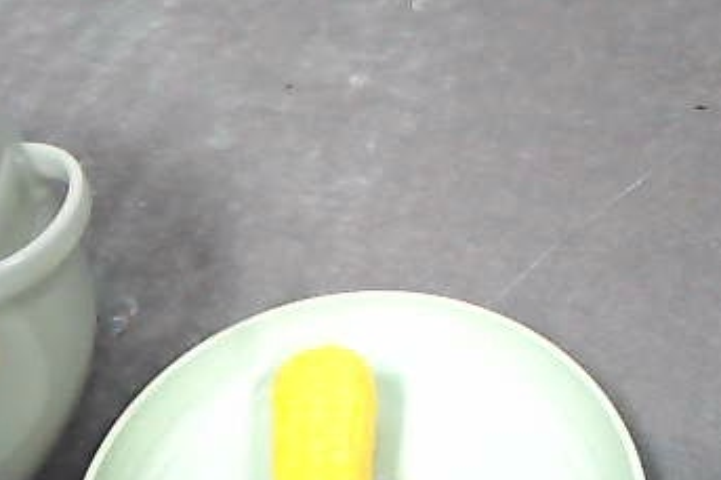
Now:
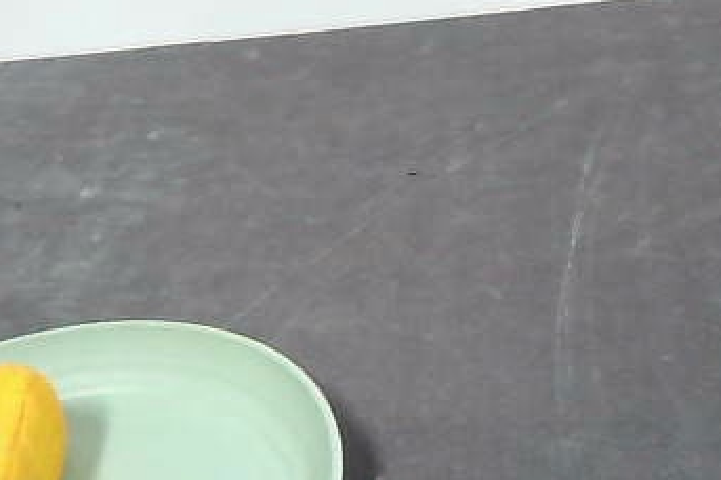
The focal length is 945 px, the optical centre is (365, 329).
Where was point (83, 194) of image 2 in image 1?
[352, 82]
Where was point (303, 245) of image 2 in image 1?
[583, 193]
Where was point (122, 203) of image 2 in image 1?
[394, 101]
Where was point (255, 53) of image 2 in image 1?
out of view
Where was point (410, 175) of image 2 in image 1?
[699, 112]
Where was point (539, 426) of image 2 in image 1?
out of view
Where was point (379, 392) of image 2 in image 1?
[664, 402]
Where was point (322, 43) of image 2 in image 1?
out of view
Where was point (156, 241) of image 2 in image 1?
[431, 160]
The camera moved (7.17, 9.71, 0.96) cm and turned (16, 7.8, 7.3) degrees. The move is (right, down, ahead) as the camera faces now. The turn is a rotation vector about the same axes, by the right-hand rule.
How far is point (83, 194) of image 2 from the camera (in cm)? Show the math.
Match in image 1: (352, 82)
Lens distortion: small
Corrected for the turn = (352, 82) rotated by (-16, -7.8, -7.3) degrees = (210, 361)
Parallax in y = 361 - 194 = 167 px
Pixels from centre = 361 - 329 = 32 px
Depth = (focal length · move down - pixels from centre · move ahead) / parallax = (945 · 9.71 - 32 · 0.96) / 167 = (9175.95 - 30.72) / 167 = 9145.23 / 167 = 54.8 cm
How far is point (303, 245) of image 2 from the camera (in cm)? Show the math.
Match in image 1: (583, 193)
Lens distortion: small
Corrected for the turn = (583, 193) rotated by (-16, -7.8, -7.3) degrees = (448, 440)
Parallax in y = 440 - 245 = 195 px
Pixels from centre = 440 - 329 = 111 px
Depth = (focal length · move down - pixels from centre · move ahead) / parallax = (945 · 9.71 - 111 · 0.96) / 195 = (9175.95 - 106.56) / 195 = 9069.39 / 195 = 46.5 cm
